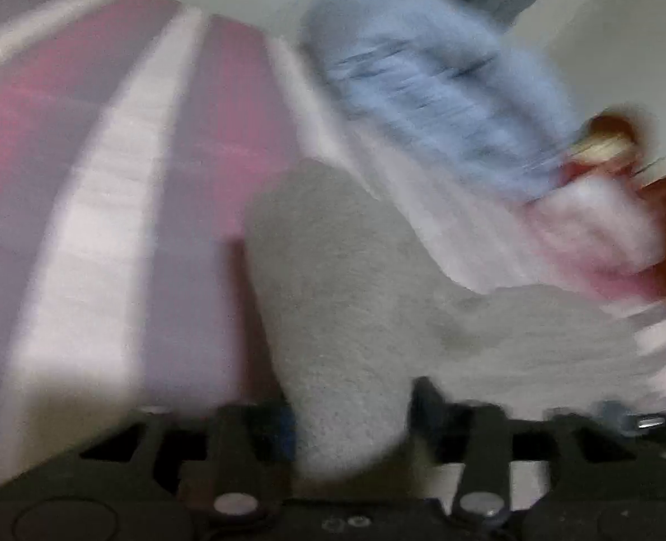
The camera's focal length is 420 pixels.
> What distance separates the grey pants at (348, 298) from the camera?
15.0 cm.
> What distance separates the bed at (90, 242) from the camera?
19.4 cm.
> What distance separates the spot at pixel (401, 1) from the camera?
55.5 cm.
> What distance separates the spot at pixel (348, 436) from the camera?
12.4 cm.
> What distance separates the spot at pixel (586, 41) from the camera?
131.7 cm.
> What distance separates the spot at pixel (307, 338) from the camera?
14.5 cm.
